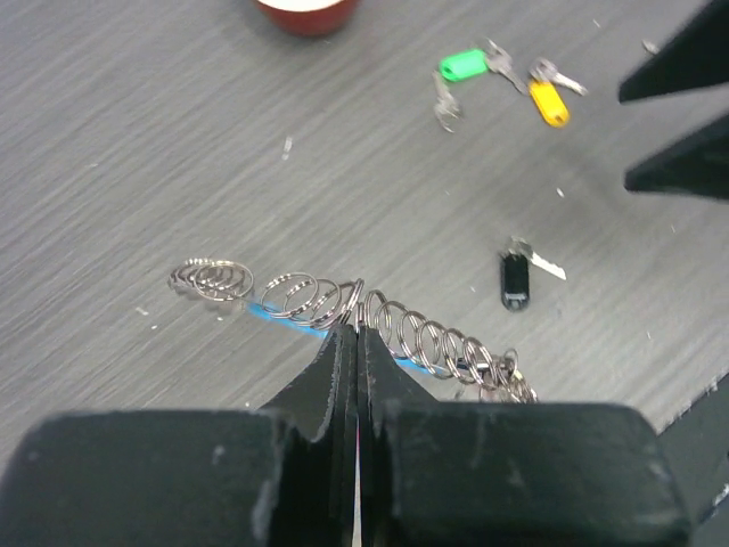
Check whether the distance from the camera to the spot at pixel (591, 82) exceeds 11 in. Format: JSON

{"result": true}

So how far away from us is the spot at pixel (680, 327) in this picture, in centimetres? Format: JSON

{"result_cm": 35.4}

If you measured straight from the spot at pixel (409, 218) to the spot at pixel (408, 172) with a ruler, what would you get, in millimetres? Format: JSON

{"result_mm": 41}

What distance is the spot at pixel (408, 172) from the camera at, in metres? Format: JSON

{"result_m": 0.387}

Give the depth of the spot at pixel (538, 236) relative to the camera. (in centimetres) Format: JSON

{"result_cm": 37.2}

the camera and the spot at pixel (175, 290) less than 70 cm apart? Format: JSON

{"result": true}

